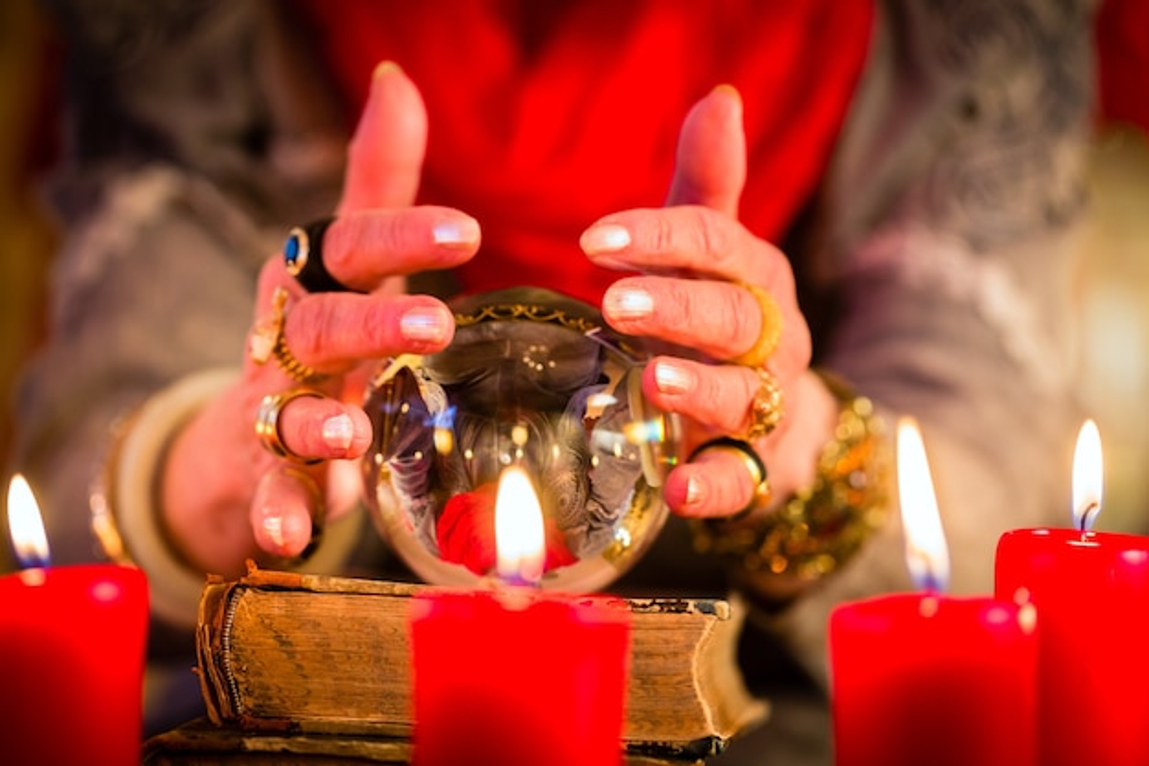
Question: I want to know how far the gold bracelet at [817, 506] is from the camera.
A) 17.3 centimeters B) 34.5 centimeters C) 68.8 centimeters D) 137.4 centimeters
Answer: C) 68.8 centimeters

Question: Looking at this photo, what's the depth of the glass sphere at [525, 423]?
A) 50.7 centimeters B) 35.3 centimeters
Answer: A) 50.7 centimeters

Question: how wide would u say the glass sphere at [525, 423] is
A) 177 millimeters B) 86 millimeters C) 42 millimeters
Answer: B) 86 millimeters

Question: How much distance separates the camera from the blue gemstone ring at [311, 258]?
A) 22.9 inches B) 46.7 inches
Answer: A) 22.9 inches

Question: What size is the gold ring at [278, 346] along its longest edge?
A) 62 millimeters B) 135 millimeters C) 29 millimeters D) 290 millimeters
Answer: C) 29 millimeters

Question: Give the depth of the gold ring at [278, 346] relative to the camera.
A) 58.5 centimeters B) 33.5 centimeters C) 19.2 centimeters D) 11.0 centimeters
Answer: A) 58.5 centimeters

